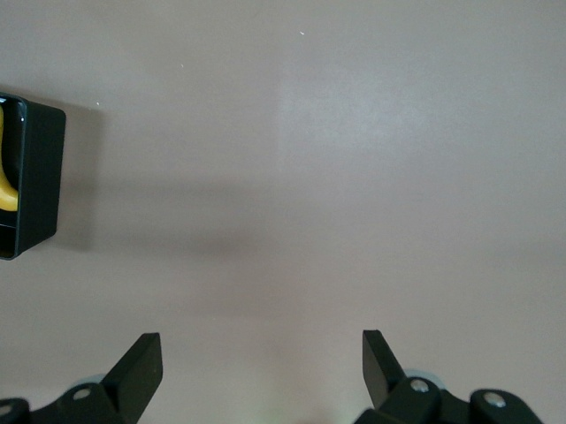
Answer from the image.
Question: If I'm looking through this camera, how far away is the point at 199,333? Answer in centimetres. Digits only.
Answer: 64.0

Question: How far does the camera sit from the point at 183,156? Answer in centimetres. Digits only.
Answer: 57.7

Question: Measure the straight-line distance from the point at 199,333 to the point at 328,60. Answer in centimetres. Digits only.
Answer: 53.2

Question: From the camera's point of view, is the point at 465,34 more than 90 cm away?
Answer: No

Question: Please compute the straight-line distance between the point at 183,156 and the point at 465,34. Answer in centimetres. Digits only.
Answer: 49.3

